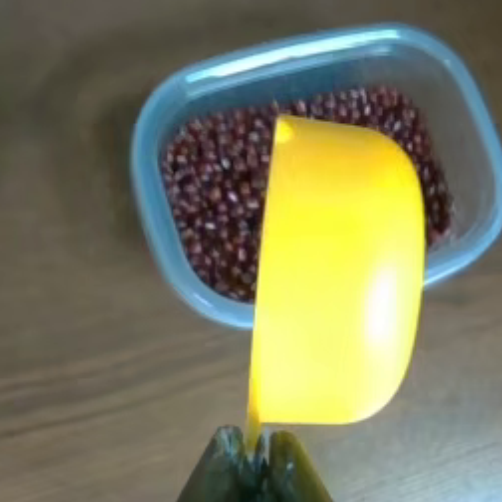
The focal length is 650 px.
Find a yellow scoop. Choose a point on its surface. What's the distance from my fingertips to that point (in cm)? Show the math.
Where the fingertips would meet: at (261, 463), depth ≈ 9.5 cm
Yellow scoop: at (341, 236), depth ≈ 9.2 cm
Forward = object depth - fingertip depth = 9.2 - 9.5 = -0.3 cm
Right of the fingertips ≈ 1.1 cm
Down from the fingertips ≈ -3.3 cm
Total distance = √(forward² + right² + down²) = √((-0.3)² + 1.1² + (-3.3)²) = 3.5 cm
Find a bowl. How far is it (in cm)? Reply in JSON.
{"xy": [385, 54], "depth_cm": 30.4}
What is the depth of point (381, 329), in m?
0.094
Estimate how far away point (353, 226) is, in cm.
9.3
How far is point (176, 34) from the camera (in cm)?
36.2
